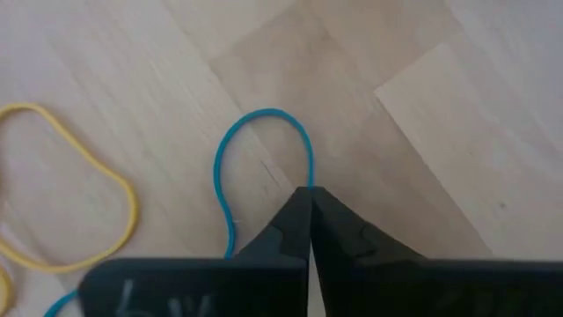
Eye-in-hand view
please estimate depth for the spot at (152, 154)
10.2cm
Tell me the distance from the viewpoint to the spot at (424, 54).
10.6cm
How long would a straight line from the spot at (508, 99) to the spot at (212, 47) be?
11.2cm
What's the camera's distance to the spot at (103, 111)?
10.2cm
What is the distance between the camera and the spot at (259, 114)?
10.3cm
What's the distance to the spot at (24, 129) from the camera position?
10.1cm
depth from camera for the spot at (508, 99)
10.6cm
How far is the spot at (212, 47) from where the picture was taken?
10.5cm
